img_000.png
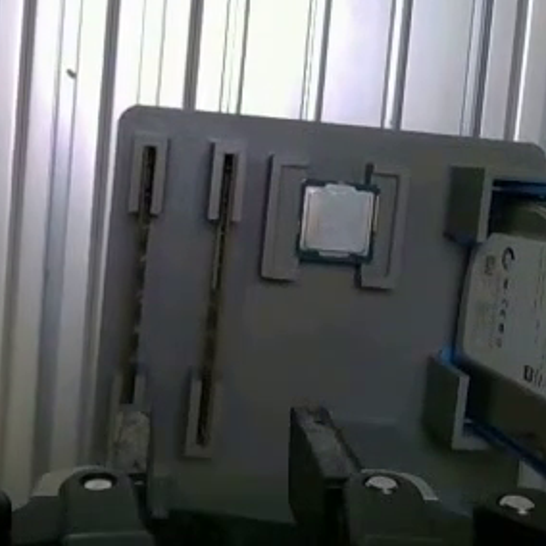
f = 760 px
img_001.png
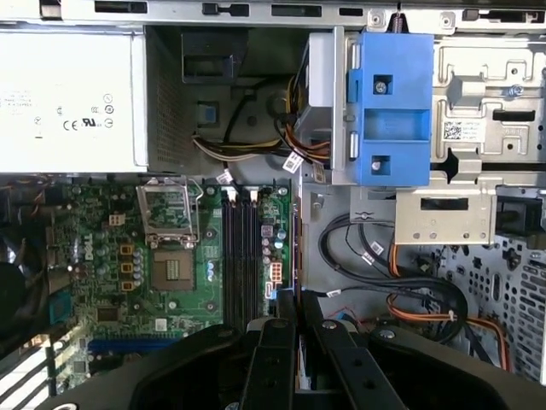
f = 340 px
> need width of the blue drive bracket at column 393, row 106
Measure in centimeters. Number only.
4.5
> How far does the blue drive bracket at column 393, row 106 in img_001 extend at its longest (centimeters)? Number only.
8.2
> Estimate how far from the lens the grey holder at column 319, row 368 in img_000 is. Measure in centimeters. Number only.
36.5
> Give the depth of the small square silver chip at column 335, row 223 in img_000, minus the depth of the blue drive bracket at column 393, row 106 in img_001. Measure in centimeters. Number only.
16.7
